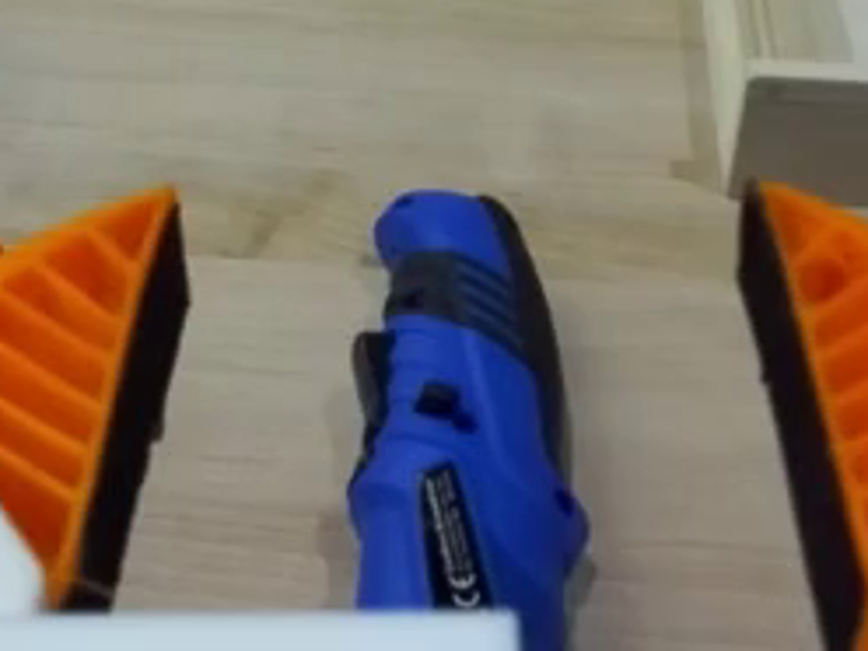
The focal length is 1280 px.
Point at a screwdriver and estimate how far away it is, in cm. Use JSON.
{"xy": [463, 425], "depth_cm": 30.9}
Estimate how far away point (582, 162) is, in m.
0.445
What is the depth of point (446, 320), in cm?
33.8
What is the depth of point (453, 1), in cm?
52.5
